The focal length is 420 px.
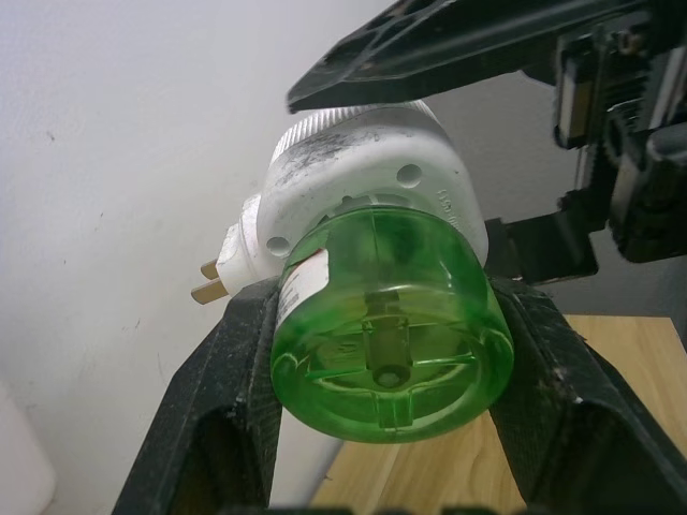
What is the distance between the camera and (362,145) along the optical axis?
84 millimetres

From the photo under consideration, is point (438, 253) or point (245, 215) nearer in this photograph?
point (438, 253)

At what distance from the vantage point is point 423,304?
63mm

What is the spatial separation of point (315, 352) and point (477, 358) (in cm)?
2.6

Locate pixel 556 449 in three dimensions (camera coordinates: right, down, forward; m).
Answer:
(0.031, 0.028, 0.061)

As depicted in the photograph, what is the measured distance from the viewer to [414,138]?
83mm

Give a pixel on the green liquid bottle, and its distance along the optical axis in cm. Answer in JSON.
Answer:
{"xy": [384, 323], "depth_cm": 6.4}

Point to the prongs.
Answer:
(212,287)

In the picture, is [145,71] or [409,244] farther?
[145,71]

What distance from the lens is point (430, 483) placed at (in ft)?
1.083

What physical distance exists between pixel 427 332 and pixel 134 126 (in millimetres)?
221

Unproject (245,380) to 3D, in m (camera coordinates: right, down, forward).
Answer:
(-0.014, 0.018, 0.062)

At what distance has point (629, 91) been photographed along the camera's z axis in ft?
0.298

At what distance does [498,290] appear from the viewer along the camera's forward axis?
0.259ft

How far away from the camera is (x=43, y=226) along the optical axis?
0.185 meters

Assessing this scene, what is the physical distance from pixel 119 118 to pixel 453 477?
336 millimetres

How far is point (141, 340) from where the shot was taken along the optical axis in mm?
224

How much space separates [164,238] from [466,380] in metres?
0.212

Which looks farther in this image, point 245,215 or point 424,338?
point 245,215
